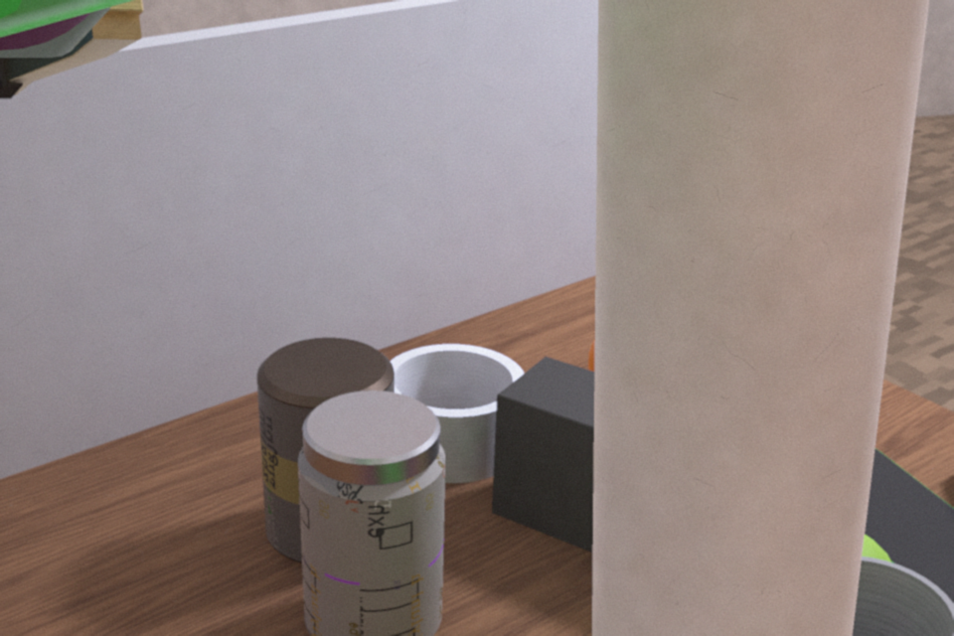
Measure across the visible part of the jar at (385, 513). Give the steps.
True size ≈ 6.9 cm
Endpoints: (300, 513), (443, 513)
Apparent size = 443 - 300 = 143 px
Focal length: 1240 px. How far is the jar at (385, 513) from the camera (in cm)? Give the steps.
Distance = focal length × true size / apparent size = 1240 × 6.9 / 143 = 59.8 cm
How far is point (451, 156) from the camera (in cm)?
89.3
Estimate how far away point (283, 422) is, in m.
0.648
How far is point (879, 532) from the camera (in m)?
0.720
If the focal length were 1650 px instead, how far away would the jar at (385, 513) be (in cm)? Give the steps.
Distance = focal length × true size / apparent size = 1650 × 6.9 / 143 = 79.6 cm
